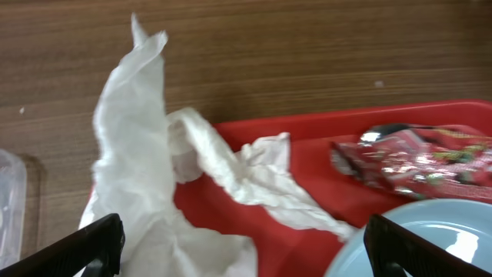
As the camera sees it, how much left or right, up or down, and forward or back does the red snack wrapper at column 423, row 161 need to travel to get to the red tray at column 296, row 252? No need to be exact.
left: 9 cm, down: 6 cm, back: 1 cm

For horizontal alignment with the stationary gripper, must the pale blue plate at column 451, row 221 be moved to the left?
yes

Toward the red snack wrapper, does the pale blue plate at column 451, row 221 need to move up or down in the image?
up

After a forward step of 10 cm, would the gripper's fingertips sit beyond the pale blue plate at column 451, row 221?
yes

